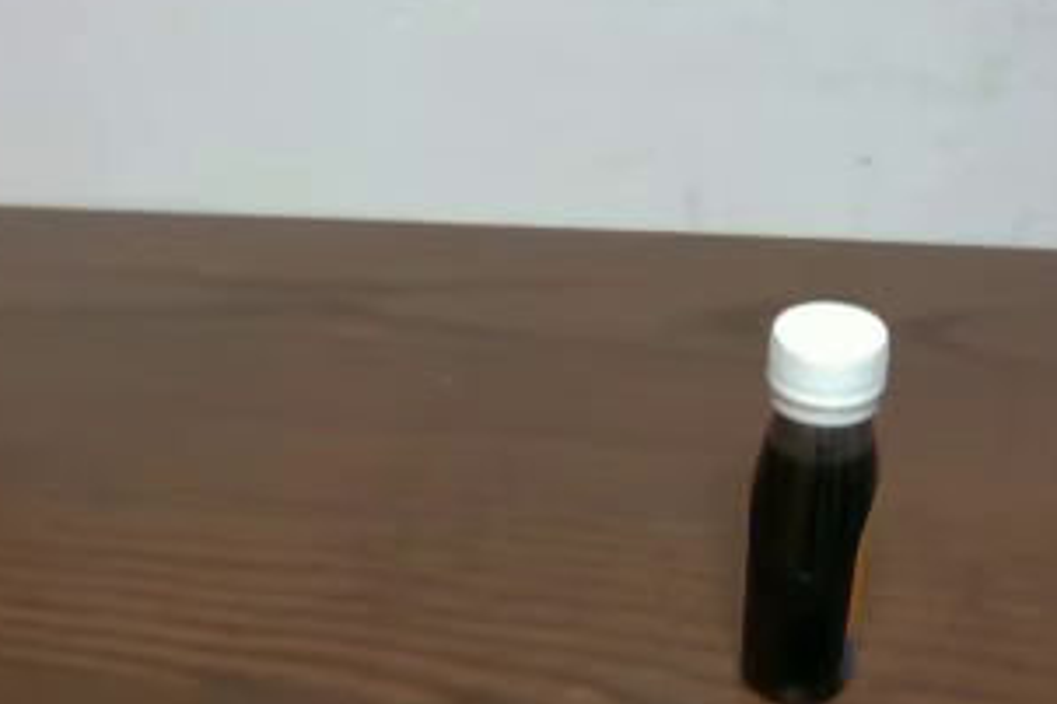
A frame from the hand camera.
(1) Not the length, the width: how wide is the white cap? (Unit: inches)
Solution: roughly 1.1 inches
